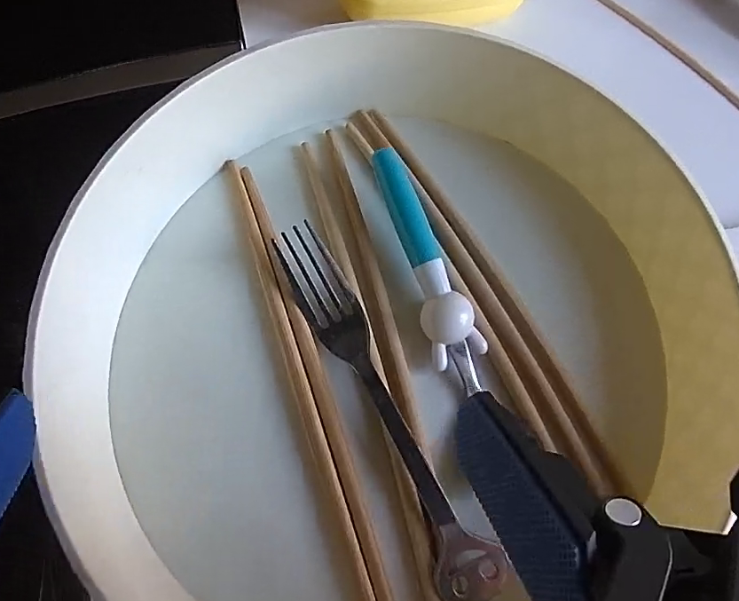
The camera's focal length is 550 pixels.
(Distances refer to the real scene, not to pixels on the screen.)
I'd like to know the distance between the spot at pixel (315, 178) and the spot at pixel (307, 278). -> ~0.051 metres
What's the depth to the spot at pixel (523, 23)? -> ~0.349 metres
I'd like to know which is nearer the camera: the spot at pixel (569, 169) or the spot at pixel (307, 278). -> the spot at pixel (307, 278)
